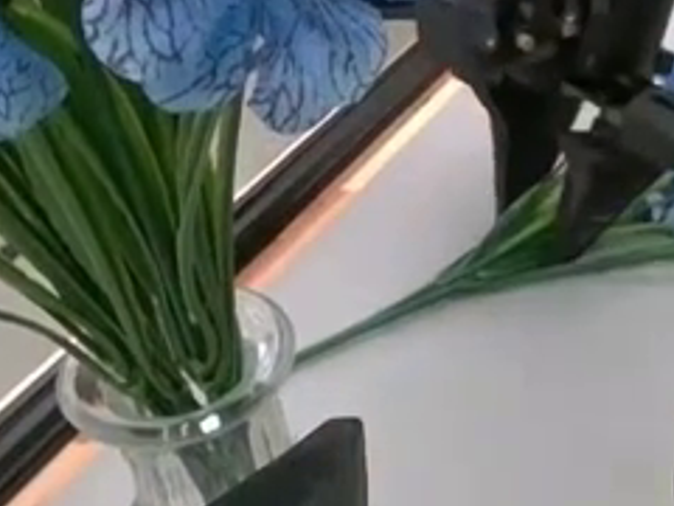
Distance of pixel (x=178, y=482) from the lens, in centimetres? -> around 19.9 cm
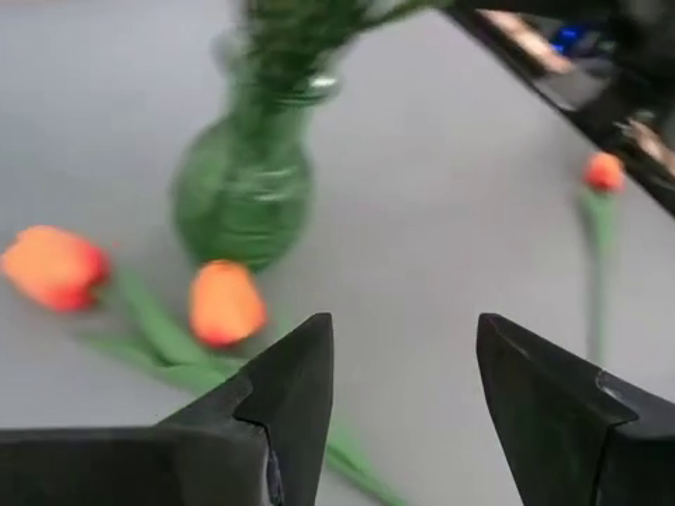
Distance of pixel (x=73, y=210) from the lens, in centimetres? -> around 27.6 cm
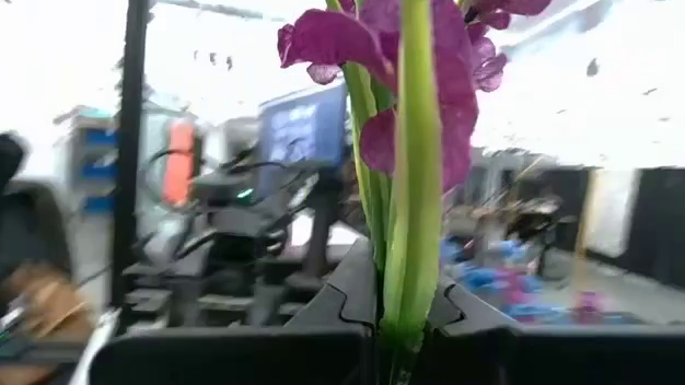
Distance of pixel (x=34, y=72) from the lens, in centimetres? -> around 334.7 cm
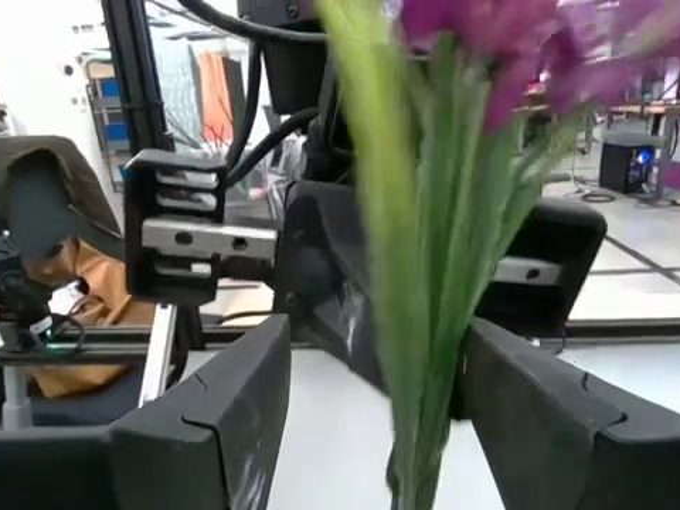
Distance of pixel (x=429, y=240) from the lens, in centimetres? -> around 9.4 cm
